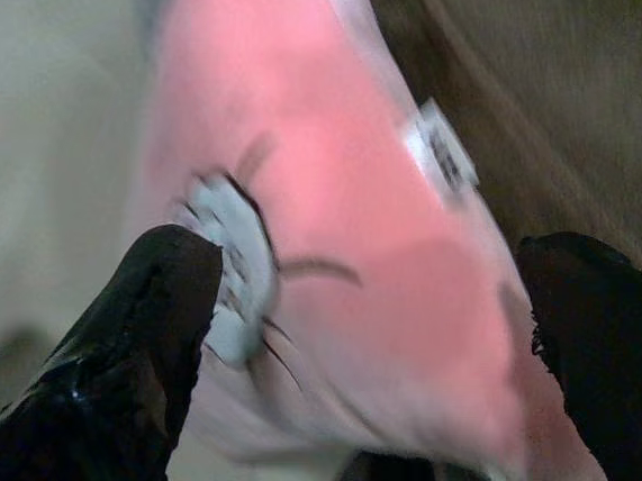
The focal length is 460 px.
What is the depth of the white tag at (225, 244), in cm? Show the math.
True span ~ 6.7 cm
Opposite edges: (210, 179), (252, 354)
Apparent span = sqrt((252 - 210)**2 + (354 - 179)**2) = 180 px
Depth = focal length * true span / apparent span = 460 * 6.7 / 180 = 17.1 cm
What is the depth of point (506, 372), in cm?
10.6
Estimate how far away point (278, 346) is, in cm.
16.2
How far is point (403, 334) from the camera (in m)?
0.13
